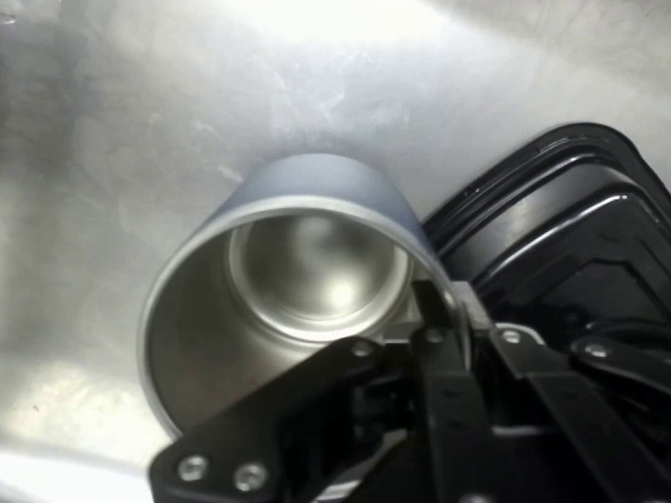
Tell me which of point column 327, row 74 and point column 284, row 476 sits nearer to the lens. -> Point column 284, row 476 is closer.
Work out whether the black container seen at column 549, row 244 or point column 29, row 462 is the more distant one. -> Point column 29, row 462, by depth.
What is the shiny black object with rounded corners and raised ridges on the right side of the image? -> It appears to be a black plastic food tray or container lid.
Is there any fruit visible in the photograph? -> No, there is none.
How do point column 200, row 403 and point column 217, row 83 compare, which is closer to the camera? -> Going with point column 200, row 403.
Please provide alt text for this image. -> A black robotic gripper grasps the rim of an empty metal cup beside a black plastic tray on a shiny metallic surface.
